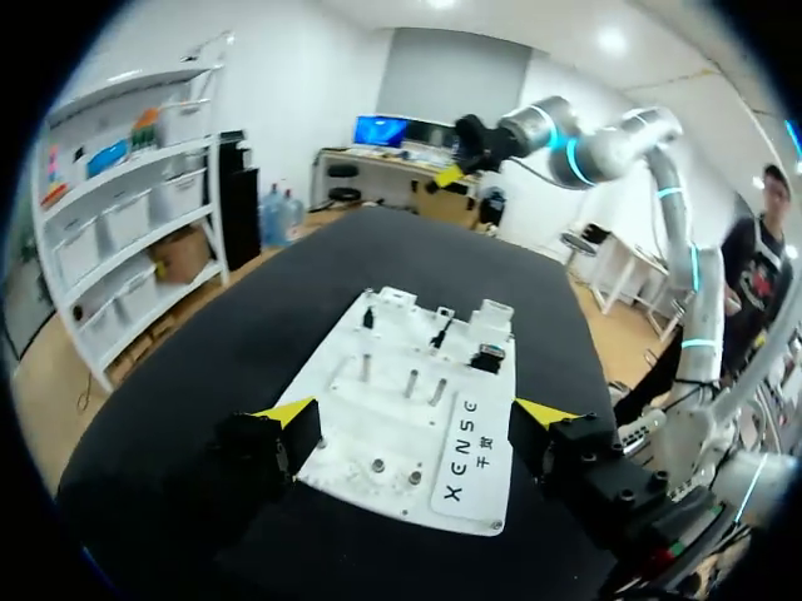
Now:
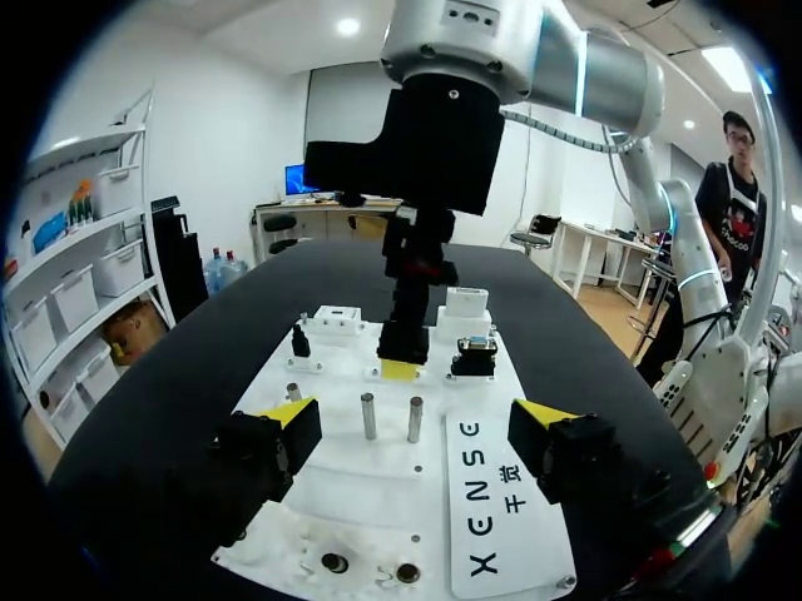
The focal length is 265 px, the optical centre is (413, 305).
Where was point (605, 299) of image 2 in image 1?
[633, 322]
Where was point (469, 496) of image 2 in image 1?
[457, 448]
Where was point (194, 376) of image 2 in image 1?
[273, 324]
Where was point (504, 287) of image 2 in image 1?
[533, 299]
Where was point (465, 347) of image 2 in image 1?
[483, 350]
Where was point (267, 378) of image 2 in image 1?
[336, 341]
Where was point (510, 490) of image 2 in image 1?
[483, 453]
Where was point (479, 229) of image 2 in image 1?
[533, 219]
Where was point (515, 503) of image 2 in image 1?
[483, 462]
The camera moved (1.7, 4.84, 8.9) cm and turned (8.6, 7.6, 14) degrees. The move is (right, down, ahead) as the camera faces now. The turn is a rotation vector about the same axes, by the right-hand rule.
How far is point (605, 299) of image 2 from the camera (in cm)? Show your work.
Same point in image 1: (633, 322)
Lens distortion: too large to triangulate
Depth by eye ≈ 248.6 cm
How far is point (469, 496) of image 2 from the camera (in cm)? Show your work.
Same point in image 1: (457, 448)
Lens distortion: too large to triangulate
Depth by eye ≈ 13.1 cm
